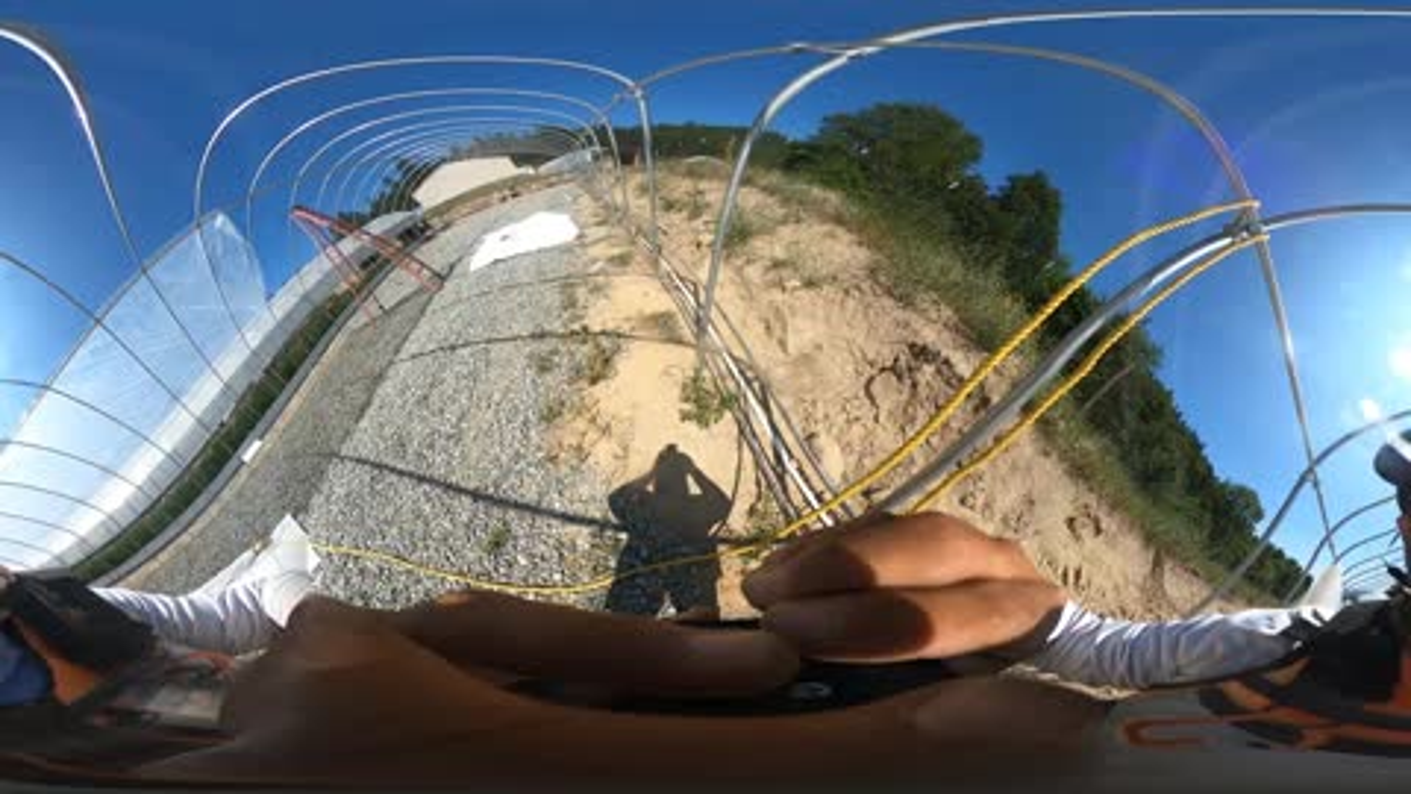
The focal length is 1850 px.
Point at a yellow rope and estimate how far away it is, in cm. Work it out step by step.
Location: (845, 492)
Edges: (333, 554), (1250, 201)
Span in the image = sqrt((1250 - 333)^2 + (554 - 201)^2) = 983 px
Physical span: about 250.0 cm
Depth = focal length * physical span / span in the image = 1850 * 250.0 / 983 = 470.5 cm
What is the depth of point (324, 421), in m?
4.792
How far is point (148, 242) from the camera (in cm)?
469.0
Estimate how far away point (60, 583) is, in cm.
485.3
